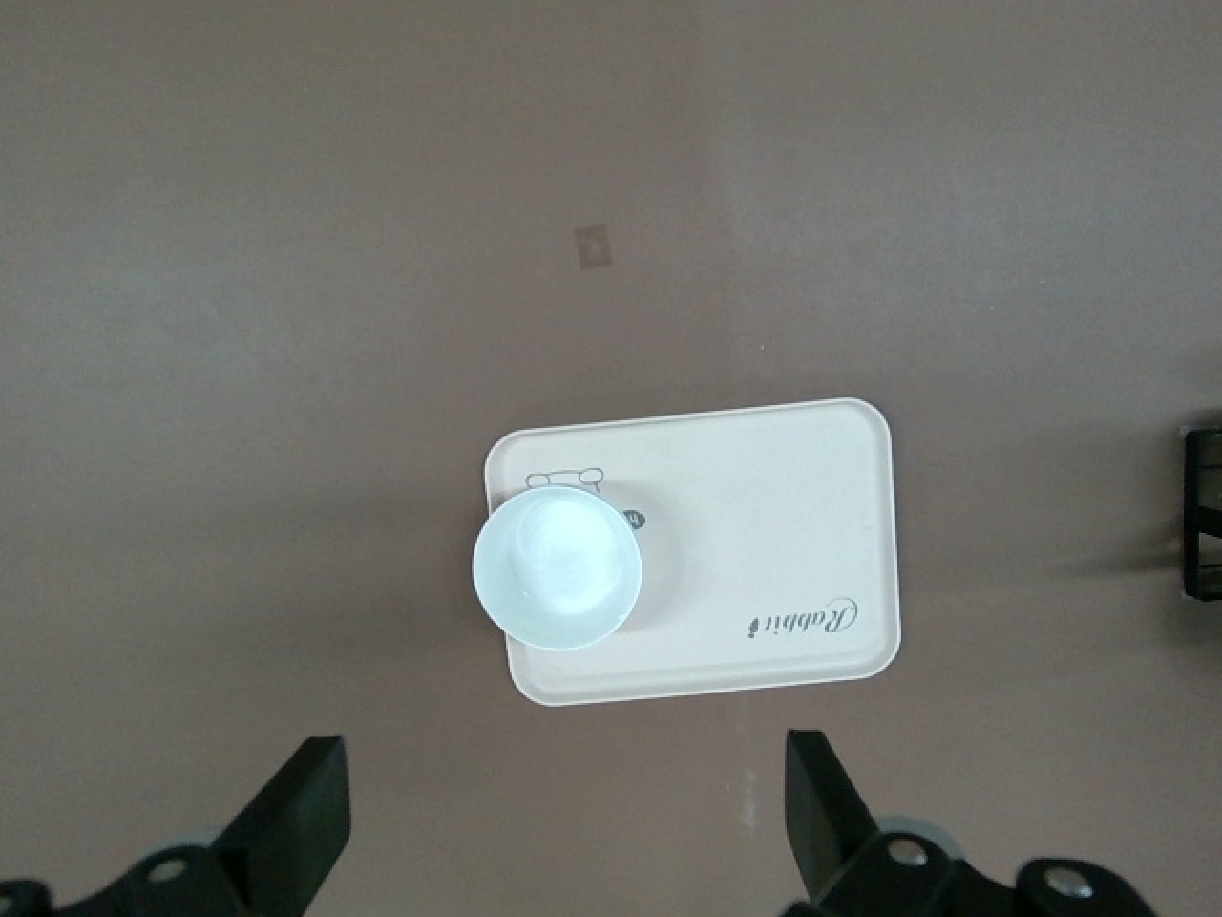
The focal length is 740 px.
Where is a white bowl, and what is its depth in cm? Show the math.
Position in the image: (558, 553)
Edge pixels: (474, 567), (640, 567)
Size in the image = 640 - 474 = 166 px
Real size ≈ 11.8 cm
Distance = focal length * real size / size in the image = 740 * 11.8 / 166 = 52.6 cm
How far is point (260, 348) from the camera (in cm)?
55.9
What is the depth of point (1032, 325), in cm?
54.5
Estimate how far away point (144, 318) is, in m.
0.56
